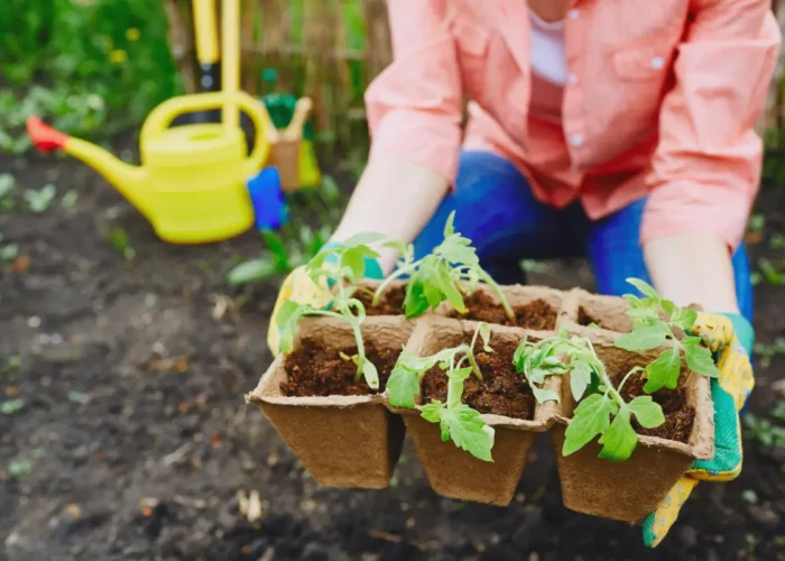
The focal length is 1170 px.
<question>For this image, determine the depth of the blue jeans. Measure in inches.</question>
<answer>Judging by eye, the blue jeans are 47.2 inches from the camera.</answer>
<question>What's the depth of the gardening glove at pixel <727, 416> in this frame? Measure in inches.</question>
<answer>The distance from the camera to the gardening glove at pixel <727, 416> is 32.5 inches.</answer>
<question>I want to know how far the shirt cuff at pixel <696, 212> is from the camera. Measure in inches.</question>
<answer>The image puts the shirt cuff at pixel <696, 212> at a depth of 38.0 inches.</answer>
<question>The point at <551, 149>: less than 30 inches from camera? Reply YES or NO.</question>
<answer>NO</answer>
